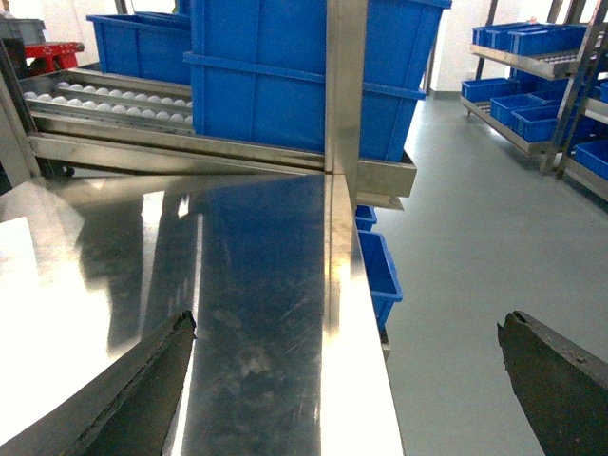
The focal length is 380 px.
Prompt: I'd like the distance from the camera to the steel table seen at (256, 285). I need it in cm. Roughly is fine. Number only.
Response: 45

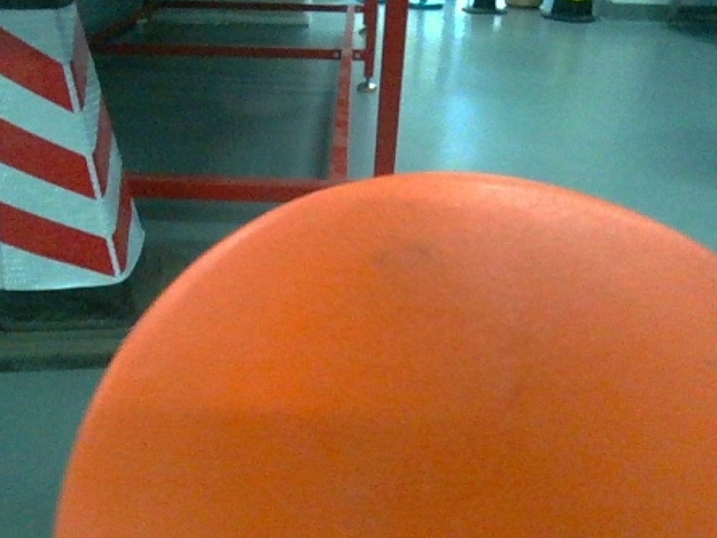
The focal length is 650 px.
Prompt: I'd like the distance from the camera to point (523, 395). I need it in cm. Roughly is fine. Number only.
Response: 7

